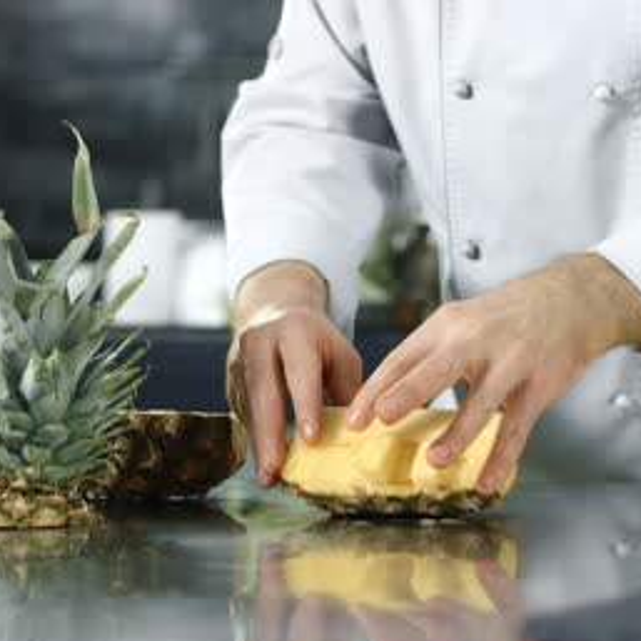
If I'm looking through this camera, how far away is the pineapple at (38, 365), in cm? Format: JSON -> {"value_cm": 135.2}
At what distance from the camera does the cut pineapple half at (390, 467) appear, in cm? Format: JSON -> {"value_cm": 137.8}
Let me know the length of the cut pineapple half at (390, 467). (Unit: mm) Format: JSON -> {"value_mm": 129}
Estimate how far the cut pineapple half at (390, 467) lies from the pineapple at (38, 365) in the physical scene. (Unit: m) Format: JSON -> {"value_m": 0.207}
